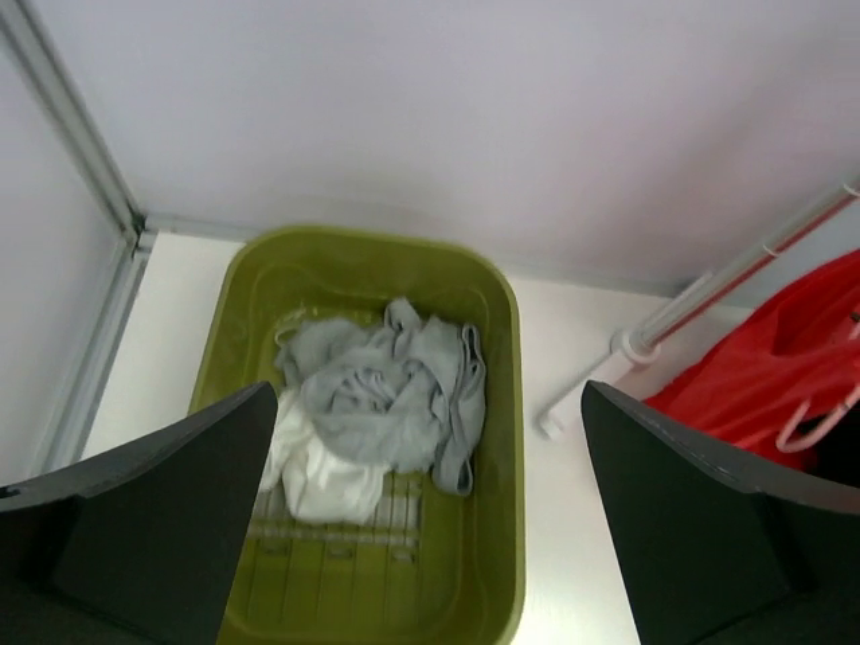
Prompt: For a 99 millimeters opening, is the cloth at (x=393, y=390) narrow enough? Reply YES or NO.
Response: NO

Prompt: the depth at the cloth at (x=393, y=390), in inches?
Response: Approximately 21.0 inches.

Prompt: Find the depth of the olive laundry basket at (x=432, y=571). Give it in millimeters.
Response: 534 millimeters from the camera.

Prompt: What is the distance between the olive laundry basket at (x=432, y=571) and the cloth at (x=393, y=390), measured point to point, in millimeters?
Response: ~189 millimeters

